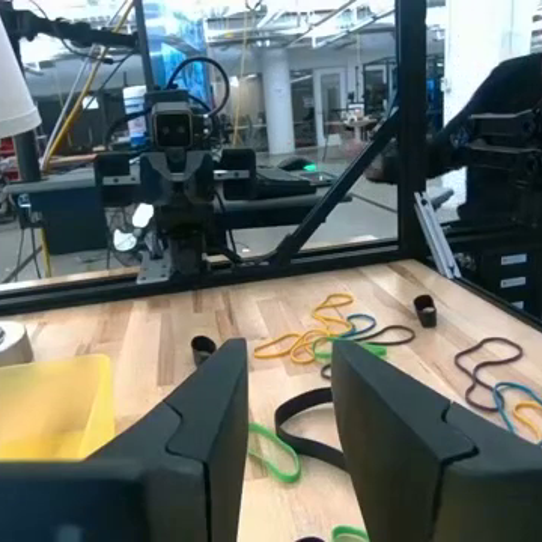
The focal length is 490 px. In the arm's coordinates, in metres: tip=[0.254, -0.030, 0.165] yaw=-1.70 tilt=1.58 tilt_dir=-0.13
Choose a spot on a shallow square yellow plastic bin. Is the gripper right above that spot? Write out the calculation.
Shallow square yellow plastic bin: pixel (23, 413)
Going straight down, the gripper lands: below the picture
Error right in the picture ≈ -0.188 m
Error up in the picture ≈ 0.206 m
Picture right, in the arm's axes = (cos(yaw), sin(yaw)) = (cos(-1.70), sin(-1.70)) = (-0.129, -0.992)
Picture up, in the arm's axes = (-sin(yaw), cos(yaw)) = (0.992, -0.129)
Move = error right × picture right + error up × picture up = -0.188 × (-0.129, -0.992) + 0.206 × (0.992, -0.129) = (0.229, 0.160) m
Goal = tip + move = (0.254, -0.030) + (0.229, 0.160) = (0.483, 0.130) m
Length of the move = √(0.229² + 0.160²) = 0.279 m
Lined up (within 0.02 m)? 0.279 ≥ 0.02, so no
